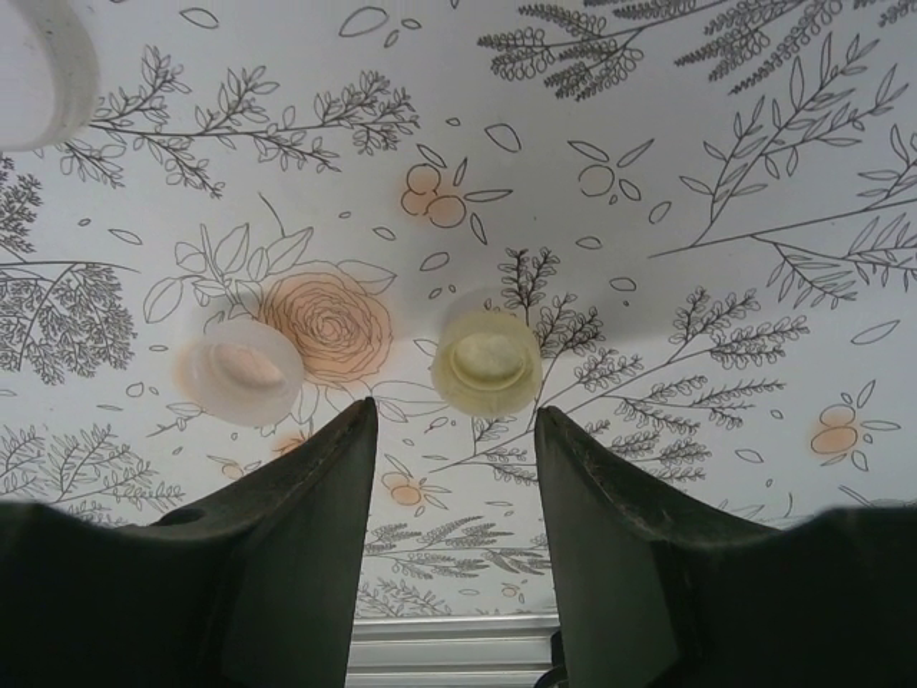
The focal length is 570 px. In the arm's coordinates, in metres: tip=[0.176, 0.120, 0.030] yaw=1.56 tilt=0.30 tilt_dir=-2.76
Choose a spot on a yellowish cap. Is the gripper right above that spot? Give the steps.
Yellowish cap: at (489, 361)
Going straight down, the gripper lands at: (462, 375)
Error right in the picture ≈ 0.007 m
Error up in the picture ≈ 0.003 m
Picture right, in the arm's axes = (cos(yaw), sin(yaw)) = (cos(1.56), sin(1.56)) = (0.011, 1.000)
Picture up, in the arm's axes = (-sin(yaw), cos(yaw)) = (-1.000, 0.011)
Move = error right · picture right + error up · picture up = 0.007 · (0.011, 1.000) + 0.003 · (-1.000, 0.011) = (-0.003, 0.007) m
Goal = tip + move = (0.176, 0.120) + (-0.003, 0.007) = (0.173, 0.127) m
Length of the move = √((-0.003)² + 0.007²) = 0.008 m
Lined up (within 0.02 m)? 0.008 < 0.02, so yes
